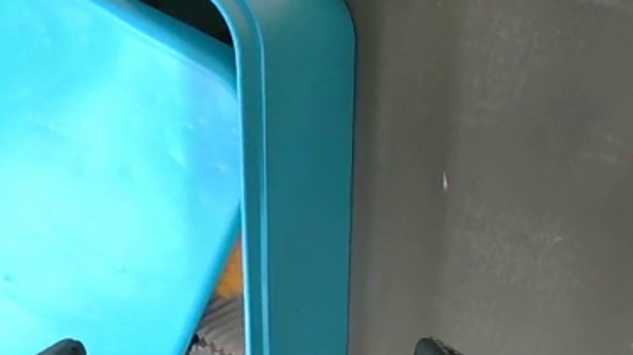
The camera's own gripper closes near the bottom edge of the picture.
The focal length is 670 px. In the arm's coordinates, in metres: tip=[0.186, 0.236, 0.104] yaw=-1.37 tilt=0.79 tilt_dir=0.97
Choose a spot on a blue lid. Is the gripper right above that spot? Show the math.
Blue lid: at (0, 141)
Spot straight below the gripper: (414, 247)
Error right in the picture: about -0.116 m
Error up in the picture: about 0.033 m
Picture right, in the arm's axes = (cos(yaw), sin(yaw)) = (cos(-1.37), sin(-1.37)) = (0.199, -0.980)
Picture up, in the arm's axes = (-sin(yaw), cos(yaw)) = (0.980, 0.199)
Move = error right * picture right + error up * picture up = -0.116 * (0.199, -0.980) + 0.033 * (0.980, 0.199) = (0.009, 0.120) m
Goal = tip + move = (0.186, 0.236) + (0.009, 0.120) = (0.195, 0.356) m
Distance to move = sqrt(0.009^2 + 0.120^2) = 0.120 m
Lined up (within 0.02 m)? 0.120 >= 0.02, so no
